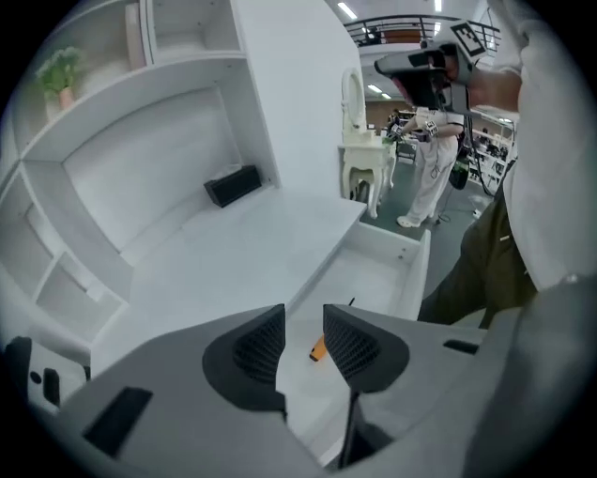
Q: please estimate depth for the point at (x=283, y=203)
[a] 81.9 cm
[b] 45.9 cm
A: b
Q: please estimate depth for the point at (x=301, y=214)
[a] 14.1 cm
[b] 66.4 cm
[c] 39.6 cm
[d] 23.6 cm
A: c
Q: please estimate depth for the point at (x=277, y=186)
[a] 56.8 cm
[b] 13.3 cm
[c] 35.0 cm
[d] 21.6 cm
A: a
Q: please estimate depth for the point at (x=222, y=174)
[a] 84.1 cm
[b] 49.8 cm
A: b
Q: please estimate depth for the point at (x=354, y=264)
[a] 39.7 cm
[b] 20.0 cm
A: a
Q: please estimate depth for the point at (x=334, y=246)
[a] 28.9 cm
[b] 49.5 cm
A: a
